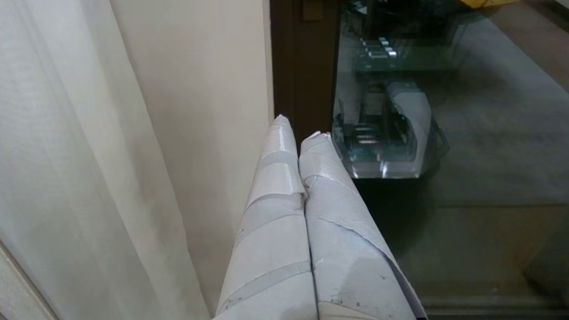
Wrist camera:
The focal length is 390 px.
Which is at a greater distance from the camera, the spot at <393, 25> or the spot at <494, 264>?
the spot at <494, 264>
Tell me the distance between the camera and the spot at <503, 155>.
~797 mm
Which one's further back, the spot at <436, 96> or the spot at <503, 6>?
the spot at <436, 96>
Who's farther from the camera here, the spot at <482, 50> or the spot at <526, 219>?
the spot at <526, 219>
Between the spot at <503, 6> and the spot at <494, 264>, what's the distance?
~706 mm
